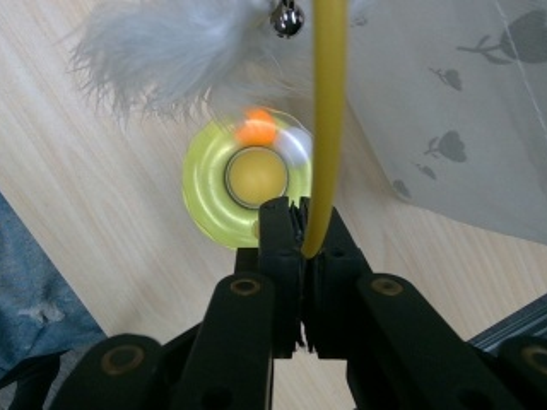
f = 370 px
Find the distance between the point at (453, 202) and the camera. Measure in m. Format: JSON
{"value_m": 0.249}
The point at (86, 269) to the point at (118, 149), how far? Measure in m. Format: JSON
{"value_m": 0.104}
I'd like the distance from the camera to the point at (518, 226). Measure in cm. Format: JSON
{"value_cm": 19.9}
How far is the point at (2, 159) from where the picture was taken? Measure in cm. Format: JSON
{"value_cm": 28.1}
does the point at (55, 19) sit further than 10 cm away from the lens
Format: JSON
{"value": true}
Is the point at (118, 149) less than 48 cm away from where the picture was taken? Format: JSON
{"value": true}
